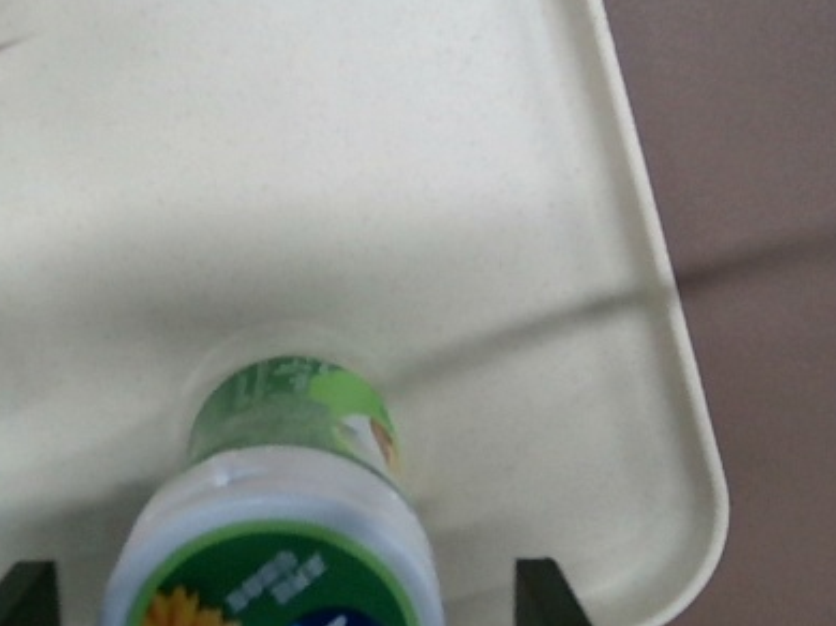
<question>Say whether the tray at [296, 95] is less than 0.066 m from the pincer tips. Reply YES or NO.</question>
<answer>NO</answer>
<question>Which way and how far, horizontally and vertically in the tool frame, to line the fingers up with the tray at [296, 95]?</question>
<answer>left 0.002 m and up 0.092 m</answer>
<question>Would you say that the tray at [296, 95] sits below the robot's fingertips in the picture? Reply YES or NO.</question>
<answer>NO</answer>
